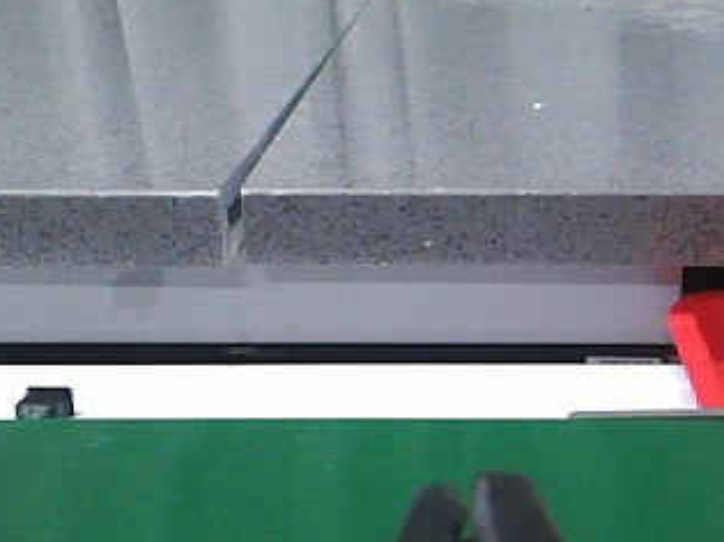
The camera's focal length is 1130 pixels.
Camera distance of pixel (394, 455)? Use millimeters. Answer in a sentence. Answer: Pixel (394, 455) lies at roughly 370 millimetres from the camera.
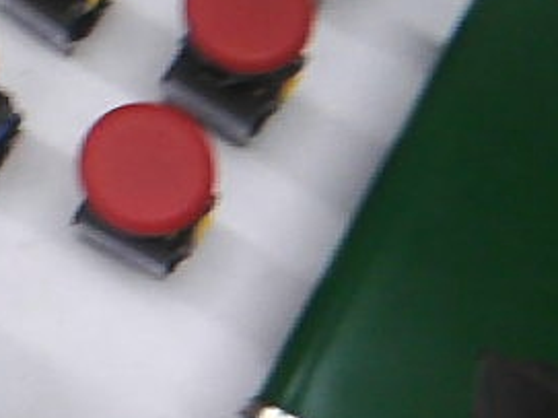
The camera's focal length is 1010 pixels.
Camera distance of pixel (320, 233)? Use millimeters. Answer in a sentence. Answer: Pixel (320, 233) lies at roughly 351 millimetres from the camera.
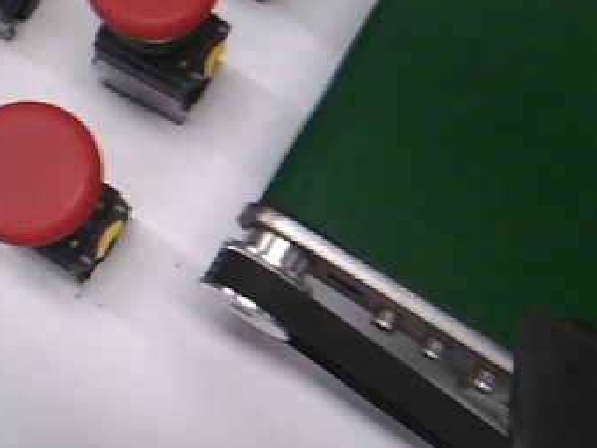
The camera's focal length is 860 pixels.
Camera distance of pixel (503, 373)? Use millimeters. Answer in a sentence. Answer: Pixel (503, 373) lies at roughly 225 millimetres from the camera.
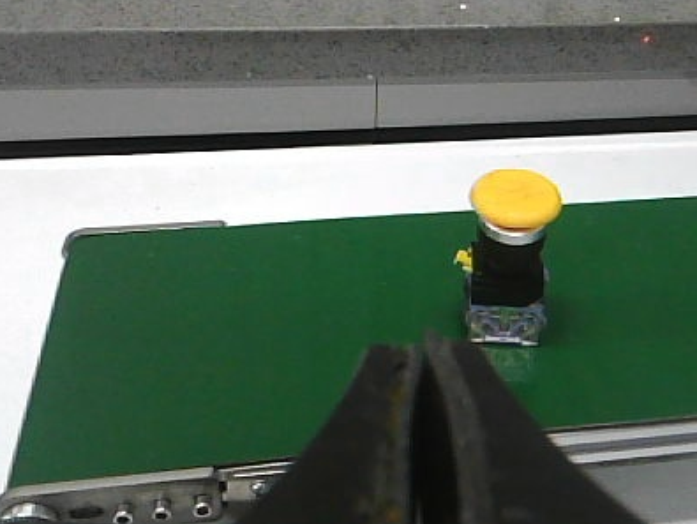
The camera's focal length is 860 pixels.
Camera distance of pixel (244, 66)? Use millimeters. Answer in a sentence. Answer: Pixel (244, 66) lies at roughly 594 millimetres from the camera.
